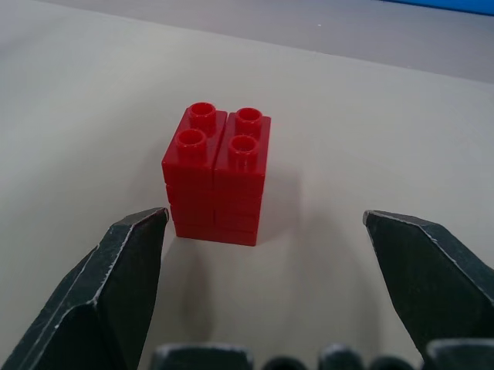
Please estimate the real-world length of the red cube seen at (216, 176), taking its longest visible dimension.
Answer:
48 millimetres
width of the red cube seen at (216, 176)?
Answer:
31 millimetres
